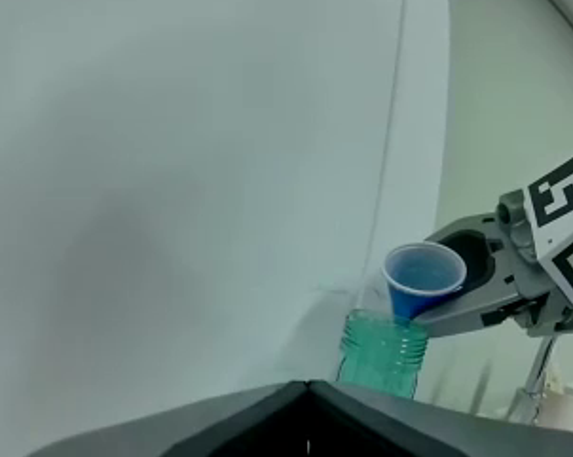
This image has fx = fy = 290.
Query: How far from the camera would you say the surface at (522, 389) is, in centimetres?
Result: roughly 35.4 centimetres
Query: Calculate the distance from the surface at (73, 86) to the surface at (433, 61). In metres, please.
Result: roughly 0.470 metres
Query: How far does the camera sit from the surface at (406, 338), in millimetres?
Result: roughly 183 millimetres
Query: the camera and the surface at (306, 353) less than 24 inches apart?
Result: yep
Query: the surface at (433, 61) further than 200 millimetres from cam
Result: yep
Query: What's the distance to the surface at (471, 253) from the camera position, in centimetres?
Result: roughly 24.6 centimetres
